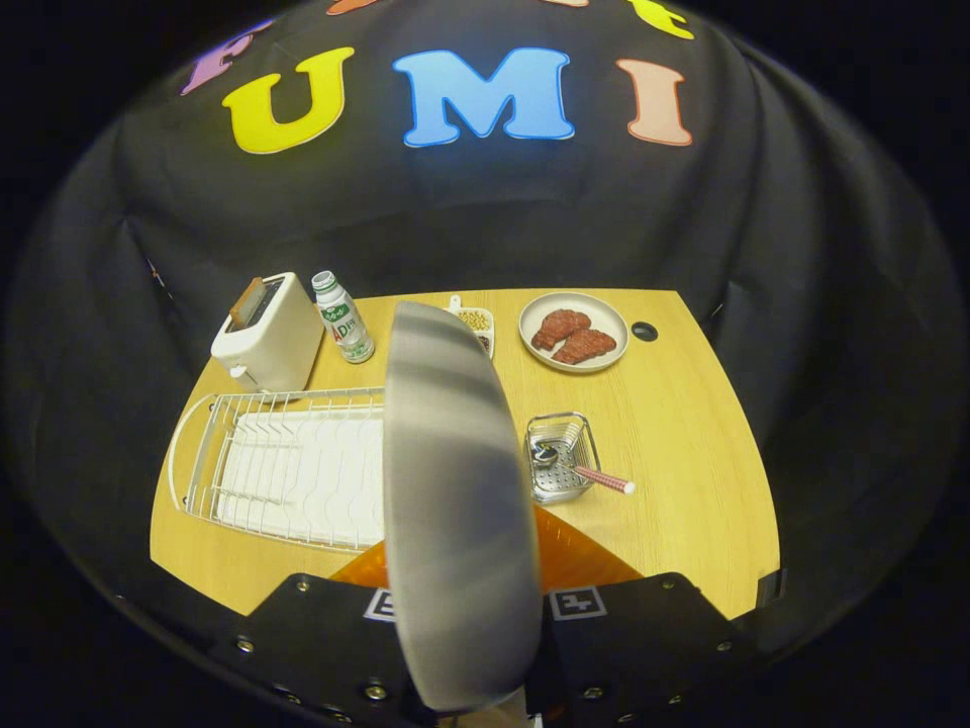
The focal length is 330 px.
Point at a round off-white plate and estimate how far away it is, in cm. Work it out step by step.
Pixel: (605, 320)
Edges: (518, 323), (628, 341)
Apparent span = √((628 − 518)² + (341 − 323)²) = 111 px
Real span ≈ 19.8 cm
Depth = focal length × real span / apparent span = 330 × 19.8 / 111 = 58.9 cm
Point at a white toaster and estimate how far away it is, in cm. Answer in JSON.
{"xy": [273, 330], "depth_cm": 41.2}
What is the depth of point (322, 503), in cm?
37.7
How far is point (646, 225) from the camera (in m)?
0.625
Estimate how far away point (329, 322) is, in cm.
45.5
